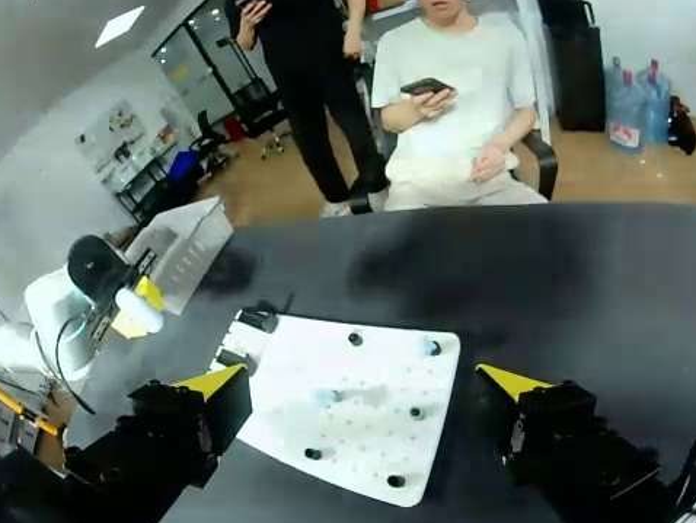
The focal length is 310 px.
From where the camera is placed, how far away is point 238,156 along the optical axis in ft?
12.601

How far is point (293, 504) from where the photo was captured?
0.704ft

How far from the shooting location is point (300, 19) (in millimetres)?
958

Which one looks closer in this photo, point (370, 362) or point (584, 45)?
point (370, 362)

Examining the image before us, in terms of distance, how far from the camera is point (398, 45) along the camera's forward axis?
0.735m

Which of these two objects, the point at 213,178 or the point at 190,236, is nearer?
the point at 190,236

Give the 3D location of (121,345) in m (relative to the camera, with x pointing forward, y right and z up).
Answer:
(0.540, -0.517, -0.187)

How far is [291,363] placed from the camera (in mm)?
319

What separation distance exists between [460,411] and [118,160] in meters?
4.547

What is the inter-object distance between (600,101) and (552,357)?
6.485 ft

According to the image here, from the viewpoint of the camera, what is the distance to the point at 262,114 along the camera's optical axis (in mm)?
3092

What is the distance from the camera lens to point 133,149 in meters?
3.297

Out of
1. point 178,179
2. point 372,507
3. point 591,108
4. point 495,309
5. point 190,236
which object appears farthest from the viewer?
point 178,179

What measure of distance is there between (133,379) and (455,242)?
23.15 inches

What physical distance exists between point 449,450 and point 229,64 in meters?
5.071

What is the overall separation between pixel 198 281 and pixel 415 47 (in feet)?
2.696

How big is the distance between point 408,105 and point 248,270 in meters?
0.641

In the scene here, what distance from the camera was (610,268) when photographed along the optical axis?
0.741ft

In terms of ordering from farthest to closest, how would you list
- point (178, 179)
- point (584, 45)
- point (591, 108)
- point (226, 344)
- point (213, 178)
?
1. point (213, 178)
2. point (178, 179)
3. point (591, 108)
4. point (584, 45)
5. point (226, 344)

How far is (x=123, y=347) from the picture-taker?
1.753ft

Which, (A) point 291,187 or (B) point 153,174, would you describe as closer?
(A) point 291,187

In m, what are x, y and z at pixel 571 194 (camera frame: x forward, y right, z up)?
(1.179, 1.069, 0.331)

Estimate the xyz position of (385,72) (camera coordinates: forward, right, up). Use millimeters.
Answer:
(801, 101, 572)
